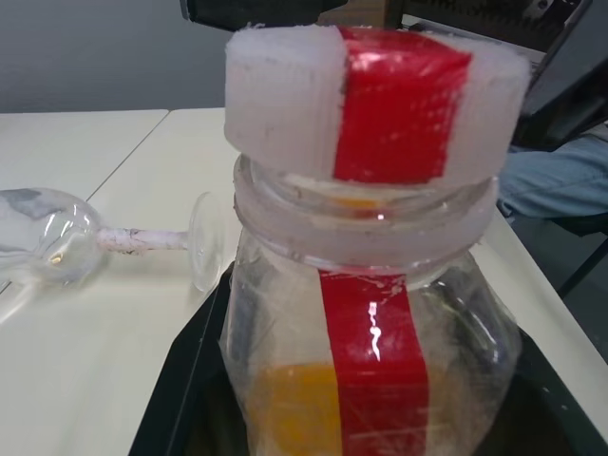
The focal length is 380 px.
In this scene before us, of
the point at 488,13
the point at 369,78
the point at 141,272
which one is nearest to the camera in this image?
the point at 369,78

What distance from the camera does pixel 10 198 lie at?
0.832ft

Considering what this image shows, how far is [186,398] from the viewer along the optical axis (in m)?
0.057

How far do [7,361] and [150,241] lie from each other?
0.356 ft

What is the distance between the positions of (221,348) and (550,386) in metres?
0.055

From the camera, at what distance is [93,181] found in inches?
16.15

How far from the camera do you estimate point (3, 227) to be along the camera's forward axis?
0.247 m

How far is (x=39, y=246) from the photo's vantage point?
0.810 feet

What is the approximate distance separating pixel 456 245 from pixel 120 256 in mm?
293

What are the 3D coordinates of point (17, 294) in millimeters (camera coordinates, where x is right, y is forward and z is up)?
(-208, 267, -48)

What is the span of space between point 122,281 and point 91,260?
0.026 meters

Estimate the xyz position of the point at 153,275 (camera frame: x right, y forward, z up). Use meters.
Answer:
(-0.113, 0.277, -0.035)

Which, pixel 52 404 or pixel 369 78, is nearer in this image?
pixel 369 78

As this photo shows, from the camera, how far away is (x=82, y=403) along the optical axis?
0.199 meters

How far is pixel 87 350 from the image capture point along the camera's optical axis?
0.227m

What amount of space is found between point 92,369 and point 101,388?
0.016 meters

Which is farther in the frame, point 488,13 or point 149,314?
point 149,314

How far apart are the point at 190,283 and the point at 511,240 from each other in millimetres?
250

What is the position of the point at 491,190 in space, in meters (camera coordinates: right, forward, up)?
(0.031, 0.063, 0.006)

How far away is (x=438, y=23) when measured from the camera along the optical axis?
0.114m

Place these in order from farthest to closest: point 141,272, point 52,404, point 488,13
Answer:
point 141,272 → point 52,404 → point 488,13

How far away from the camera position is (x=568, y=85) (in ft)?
0.223

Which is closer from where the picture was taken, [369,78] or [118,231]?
[369,78]
